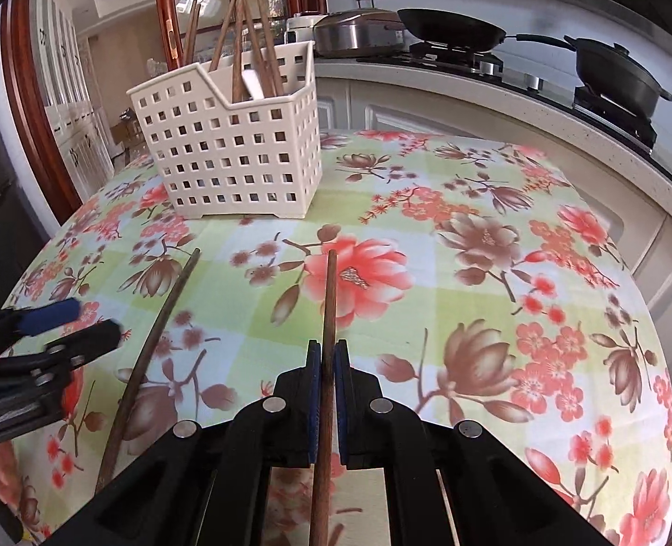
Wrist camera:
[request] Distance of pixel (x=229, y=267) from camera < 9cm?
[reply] nope
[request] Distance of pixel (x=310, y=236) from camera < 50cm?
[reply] yep
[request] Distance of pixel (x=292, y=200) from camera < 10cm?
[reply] nope
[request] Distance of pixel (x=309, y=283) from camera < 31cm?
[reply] yep
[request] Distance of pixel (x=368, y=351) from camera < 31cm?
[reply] yep
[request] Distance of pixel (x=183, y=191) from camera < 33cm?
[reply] yep
